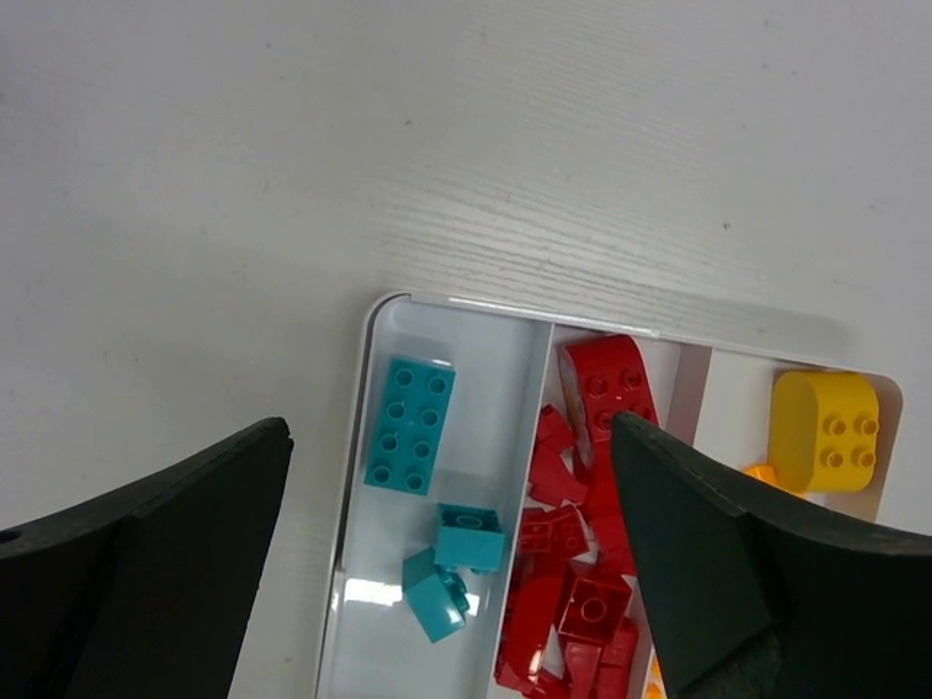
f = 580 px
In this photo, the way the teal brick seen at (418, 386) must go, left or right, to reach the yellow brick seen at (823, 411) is right.
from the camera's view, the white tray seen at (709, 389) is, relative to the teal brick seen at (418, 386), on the right.
